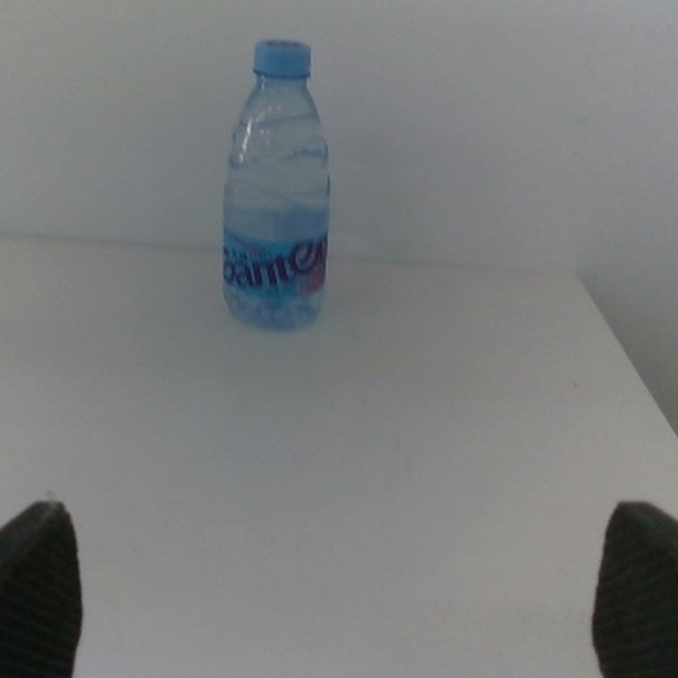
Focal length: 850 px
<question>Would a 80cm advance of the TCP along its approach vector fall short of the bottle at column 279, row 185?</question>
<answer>No.</answer>
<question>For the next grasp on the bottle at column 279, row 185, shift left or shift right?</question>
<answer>Left.</answer>
